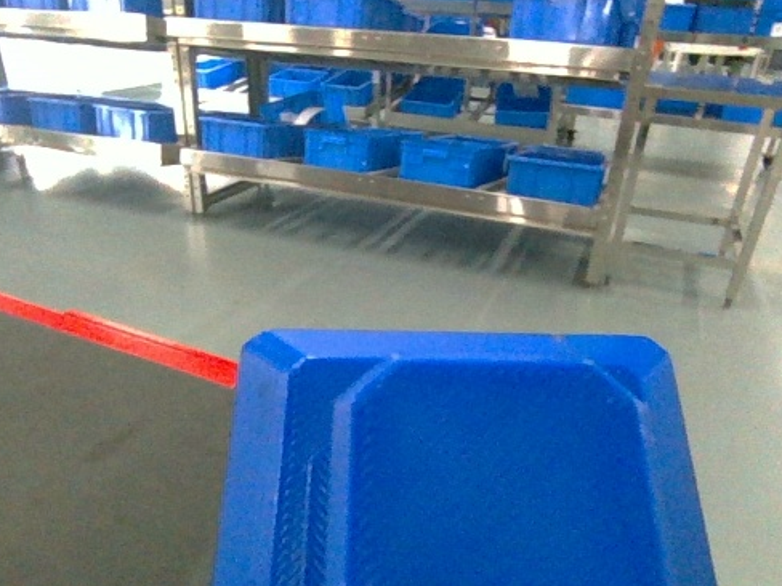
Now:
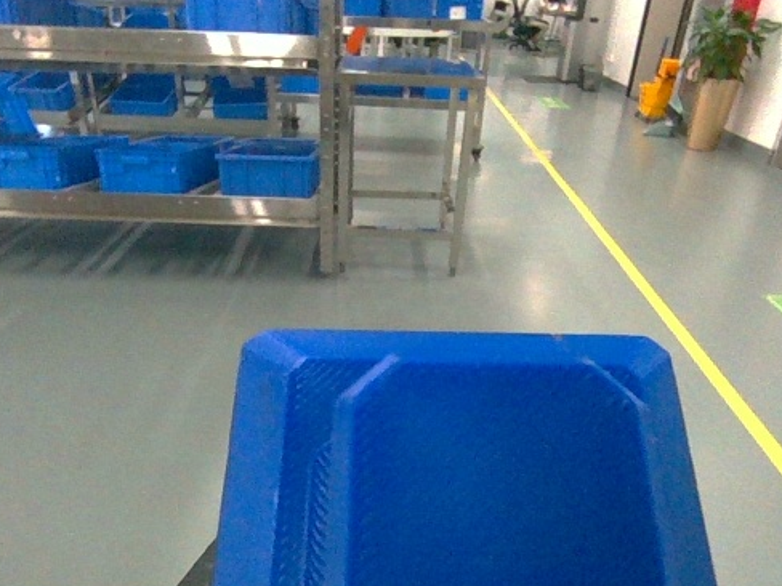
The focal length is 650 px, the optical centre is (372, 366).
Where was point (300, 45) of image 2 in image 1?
[614, 57]
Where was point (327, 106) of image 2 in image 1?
[629, 119]
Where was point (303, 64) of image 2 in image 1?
[615, 76]
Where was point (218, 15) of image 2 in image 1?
[542, 25]
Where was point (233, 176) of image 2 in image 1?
[521, 178]
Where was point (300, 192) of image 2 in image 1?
[584, 200]
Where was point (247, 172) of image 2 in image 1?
[536, 175]
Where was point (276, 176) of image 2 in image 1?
[563, 182]
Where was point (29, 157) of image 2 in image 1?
[345, 143]
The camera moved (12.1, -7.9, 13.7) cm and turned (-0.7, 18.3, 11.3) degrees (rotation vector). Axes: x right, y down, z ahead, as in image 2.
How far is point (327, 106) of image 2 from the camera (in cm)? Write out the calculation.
Match in image 1: (629, 119)
Lens distortion: small
Without the rotation = (629, 119) rotated by (0.7, -18.3, -11.3) degrees = (361, 101)
Parallax in x = 361 - 327 = 34 px
Pixels from centre = 361 - 372 = -11 px
Depth = (focal length · move right - pixels from centre · move ahead) / parallax = (650 · 12.1 - (-11) · 13.7) / 34 = (7865 - (-150.7)) / 34 = 8015.7 / 34 = 235.8 cm
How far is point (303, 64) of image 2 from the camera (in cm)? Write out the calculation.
Match in image 1: (615, 76)
Lens distortion: small
Without the rotation = (615, 76) rotated by (0.7, -18.3, -11.3) degrees = (341, 61)
Parallax in x = 341 - 303 = 38 px
Pixels from centre = 341 - 372 = -31 px
Depth = (focal length · move right - pixels from centre · move ahead) / parallax = (650 · 12.1 - (-31) · 13.7) / 38 = (7865 - (-424.7)) / 38 = 8289.7 / 38 = 218.2 cm
